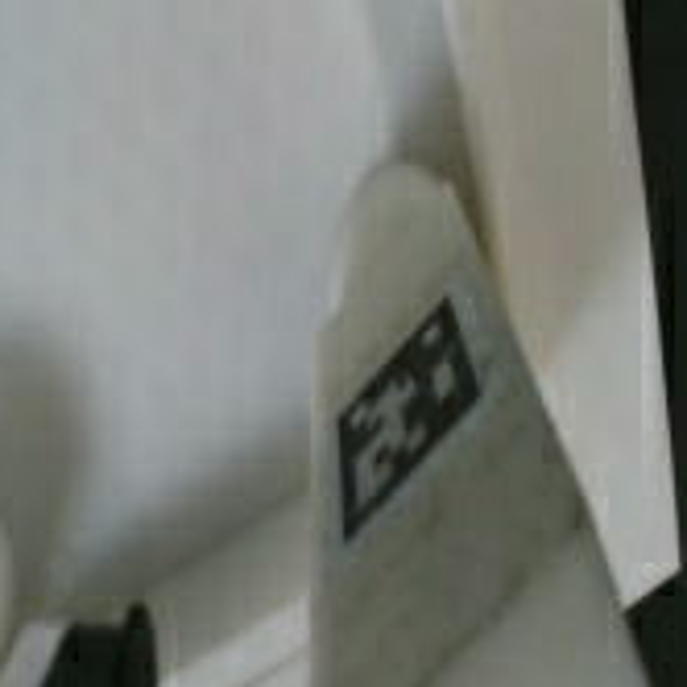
the point at (175, 622) z-depth	15.2 cm
camera-to-point at (295, 192) distance	14.6 cm
the point at (295, 192)–the point at (639, 564) distance	8.8 cm
